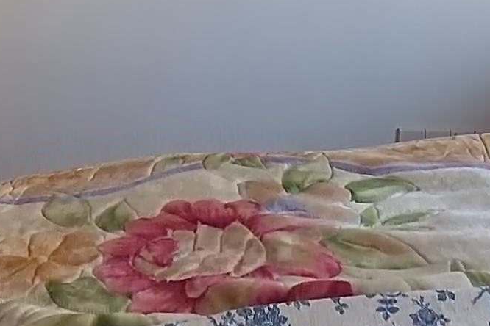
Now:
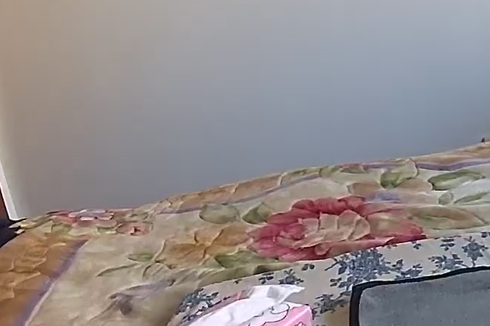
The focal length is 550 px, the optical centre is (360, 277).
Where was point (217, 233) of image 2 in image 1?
[58, 241]
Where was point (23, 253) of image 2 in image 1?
out of view
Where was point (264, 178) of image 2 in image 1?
[133, 163]
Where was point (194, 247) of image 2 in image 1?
[24, 262]
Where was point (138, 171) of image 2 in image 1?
[2, 134]
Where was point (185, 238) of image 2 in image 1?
[17, 245]
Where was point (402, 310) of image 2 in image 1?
out of view
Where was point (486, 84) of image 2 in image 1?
[410, 69]
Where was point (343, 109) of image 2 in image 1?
[241, 79]
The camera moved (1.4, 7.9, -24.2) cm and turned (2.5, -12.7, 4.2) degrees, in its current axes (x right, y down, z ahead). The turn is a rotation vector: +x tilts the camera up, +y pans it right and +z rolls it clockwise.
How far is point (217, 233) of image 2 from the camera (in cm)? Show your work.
In image 1: (58, 241)
Lens distortion: too large to triangulate
Depth by eye: about 88.6 cm
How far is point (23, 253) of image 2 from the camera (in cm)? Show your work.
In image 1: out of view, so can't triangulate
Depth by eye: about 78.1 cm
